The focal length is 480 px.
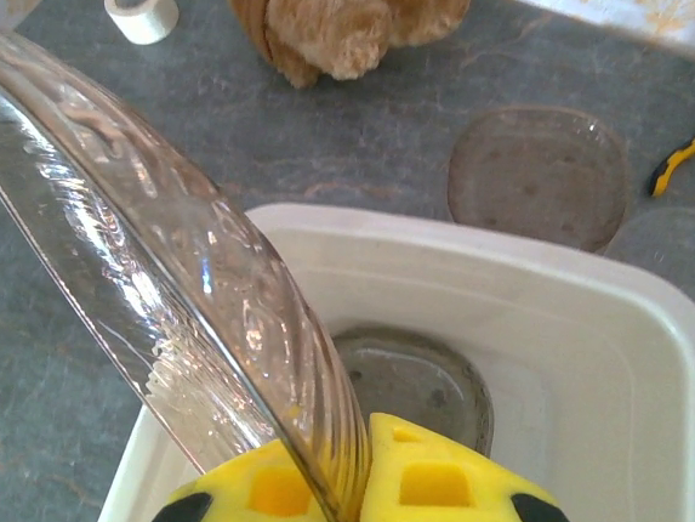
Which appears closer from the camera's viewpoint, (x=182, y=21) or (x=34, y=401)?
(x=34, y=401)

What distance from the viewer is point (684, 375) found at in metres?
0.18

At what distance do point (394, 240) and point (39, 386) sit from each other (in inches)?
14.45

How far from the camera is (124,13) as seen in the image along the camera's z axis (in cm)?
50.3

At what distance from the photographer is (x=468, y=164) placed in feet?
1.38

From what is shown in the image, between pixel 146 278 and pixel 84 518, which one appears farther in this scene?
pixel 84 518

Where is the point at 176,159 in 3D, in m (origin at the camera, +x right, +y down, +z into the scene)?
(-0.022, -0.013, 0.062)

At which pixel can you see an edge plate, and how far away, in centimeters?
(683,248), 36.5 centimeters

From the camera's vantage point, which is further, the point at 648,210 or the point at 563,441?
the point at 648,210

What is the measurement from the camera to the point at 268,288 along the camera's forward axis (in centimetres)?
6.0

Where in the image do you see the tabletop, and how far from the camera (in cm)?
(28, 399), 41.2 cm

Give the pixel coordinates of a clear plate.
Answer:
(175, 267)

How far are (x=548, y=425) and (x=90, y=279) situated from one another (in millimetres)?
318

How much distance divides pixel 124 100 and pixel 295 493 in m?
0.54

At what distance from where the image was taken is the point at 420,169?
426 mm

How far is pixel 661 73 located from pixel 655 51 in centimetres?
2.5

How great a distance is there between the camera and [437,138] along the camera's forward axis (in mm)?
433

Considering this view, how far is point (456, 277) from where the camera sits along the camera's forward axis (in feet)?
0.80

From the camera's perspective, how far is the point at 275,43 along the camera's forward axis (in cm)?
42.1

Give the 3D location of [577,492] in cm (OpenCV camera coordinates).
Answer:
(13.8, 13.8, 27.7)
